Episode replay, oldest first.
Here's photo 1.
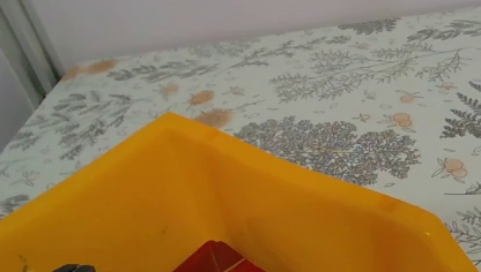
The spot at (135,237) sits 23.5 cm from the camera.
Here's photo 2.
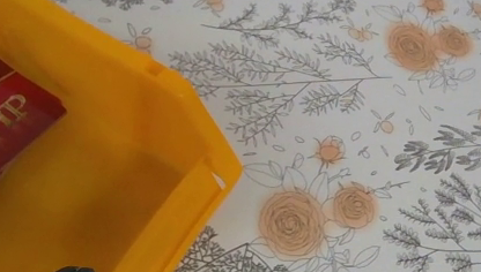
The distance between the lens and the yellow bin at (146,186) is 28.7 cm.
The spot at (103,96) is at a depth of 26.5 cm.
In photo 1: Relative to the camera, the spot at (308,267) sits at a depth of 21.1 cm.
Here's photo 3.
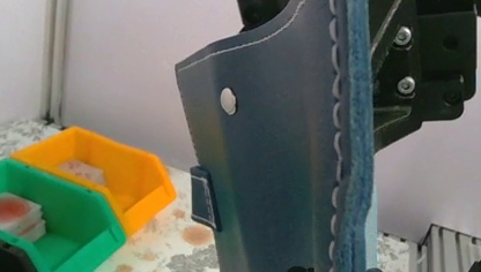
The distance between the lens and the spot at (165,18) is 86.4 cm.
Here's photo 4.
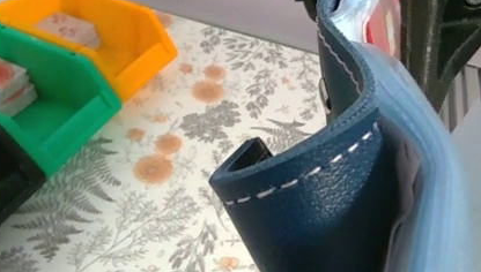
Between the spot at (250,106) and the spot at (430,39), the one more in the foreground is the spot at (430,39).
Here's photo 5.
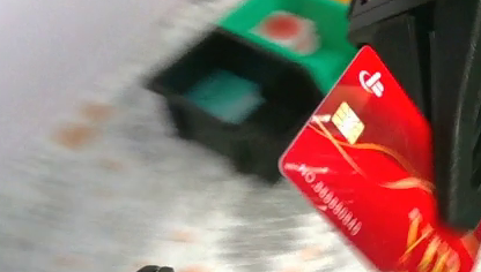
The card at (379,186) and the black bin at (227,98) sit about 47.1 cm from each other.
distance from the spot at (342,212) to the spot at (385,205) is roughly 1.8 cm
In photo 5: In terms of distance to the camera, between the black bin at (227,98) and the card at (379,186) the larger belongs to the black bin.
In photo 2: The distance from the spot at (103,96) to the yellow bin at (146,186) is 5.5 cm.
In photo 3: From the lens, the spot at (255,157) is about 11.9 cm away.
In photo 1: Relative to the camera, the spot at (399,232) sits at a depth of 15.8 cm.
